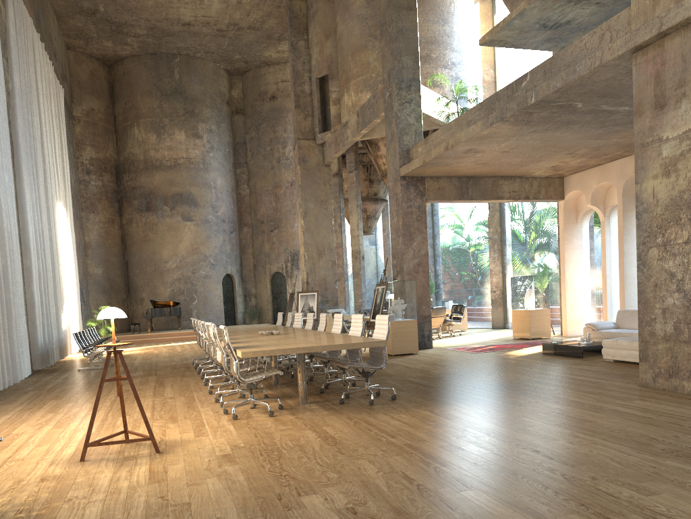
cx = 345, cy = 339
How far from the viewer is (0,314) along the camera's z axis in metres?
9.80

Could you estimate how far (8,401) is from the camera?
8814 mm

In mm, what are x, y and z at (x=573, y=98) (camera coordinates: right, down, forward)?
(3187, -3374, 8298)

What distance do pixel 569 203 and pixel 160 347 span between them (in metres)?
12.9

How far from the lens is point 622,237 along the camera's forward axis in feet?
41.5

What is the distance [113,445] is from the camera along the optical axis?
5.53 m

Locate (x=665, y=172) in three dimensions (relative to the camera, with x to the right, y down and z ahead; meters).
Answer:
(3.51, -1.83, 6.51)

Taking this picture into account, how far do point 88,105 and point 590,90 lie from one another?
21786mm

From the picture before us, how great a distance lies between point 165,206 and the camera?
80.2ft

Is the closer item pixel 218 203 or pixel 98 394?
pixel 98 394

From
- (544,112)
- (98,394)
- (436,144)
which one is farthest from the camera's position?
(436,144)

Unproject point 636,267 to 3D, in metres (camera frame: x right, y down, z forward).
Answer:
(6.25, -1.56, 12.76)

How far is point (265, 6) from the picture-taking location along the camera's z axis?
20.7 metres

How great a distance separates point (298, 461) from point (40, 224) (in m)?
12.2

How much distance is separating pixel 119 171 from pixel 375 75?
13.9 metres

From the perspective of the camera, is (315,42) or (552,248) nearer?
(315,42)

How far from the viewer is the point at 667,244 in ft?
21.5

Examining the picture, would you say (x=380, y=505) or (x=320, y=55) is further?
(x=320, y=55)

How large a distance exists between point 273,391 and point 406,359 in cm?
394

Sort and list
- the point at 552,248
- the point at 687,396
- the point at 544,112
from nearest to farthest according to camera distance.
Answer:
1. the point at 687,396
2. the point at 544,112
3. the point at 552,248

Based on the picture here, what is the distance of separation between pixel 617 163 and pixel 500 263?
628 centimetres

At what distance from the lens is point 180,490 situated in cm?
407

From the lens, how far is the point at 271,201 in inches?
1037
